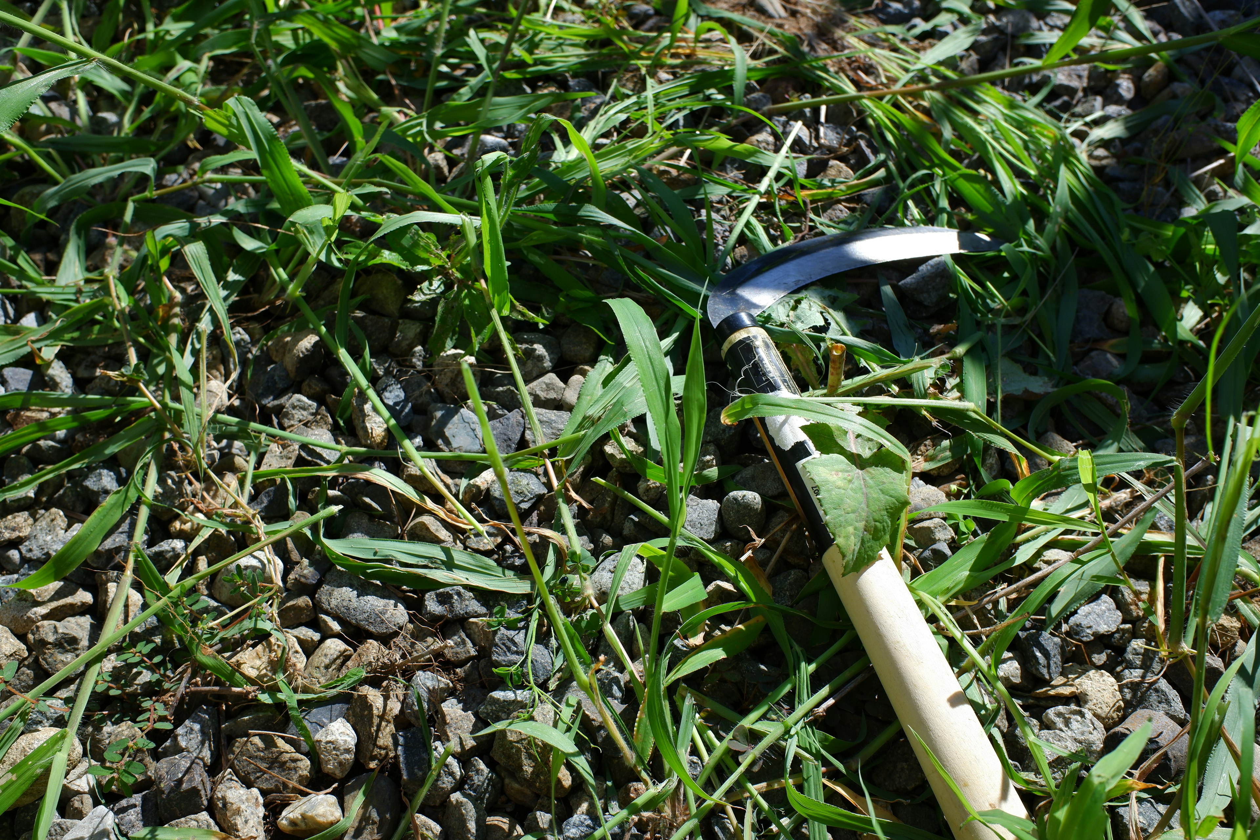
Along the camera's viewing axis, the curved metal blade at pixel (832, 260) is 0.49 m out.
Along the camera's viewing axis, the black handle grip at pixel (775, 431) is 0.42 m out.
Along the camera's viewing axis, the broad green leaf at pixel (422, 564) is 0.43 m out.
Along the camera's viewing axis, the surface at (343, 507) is 0.46 m out.
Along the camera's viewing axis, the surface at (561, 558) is 0.43 m out.
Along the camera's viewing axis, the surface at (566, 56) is 0.58 m out.
